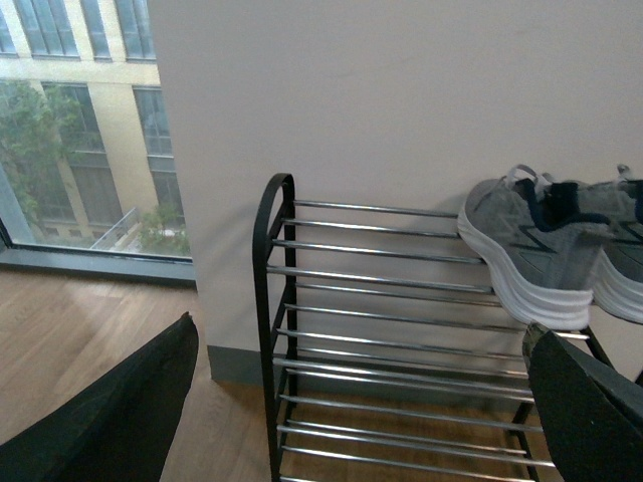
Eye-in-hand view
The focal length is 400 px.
[request] How far away from the viewer does the point at [596, 158] sit in centimeters? Reply in plain English.
[reply] 51.6 centimeters, roughly.
[request] The point at [184, 332] and the point at [597, 158]: which is further from the camera? Reply in plain English.
[reply] The point at [597, 158] is deeper.
[request] What's the depth of the point at [228, 110] in this frame in centimeters? Reply in plain English.
[reply] Looks like 53.6 centimeters.
[request] How far from the camera would you say the point at [450, 72] is in centimeters? Reply in plain English.
[reply] The point at [450, 72] sits about 48.0 centimeters away.
[request] What depth would a depth sensor at the camera report for the point at [472, 42] in centimeters? Reply in plain English.
[reply] It's about 46.1 centimeters away.
[request] In this picture, how far from the camera is the point at [320, 121] in centimeters? Reply in plain English.
[reply] That's 52.5 centimeters.
[request] how far apart the point at [184, 332] and the point at [450, 72]
(Unit: centimeters) Reply in plain English.
[reply] They're about 48.8 centimeters apart.
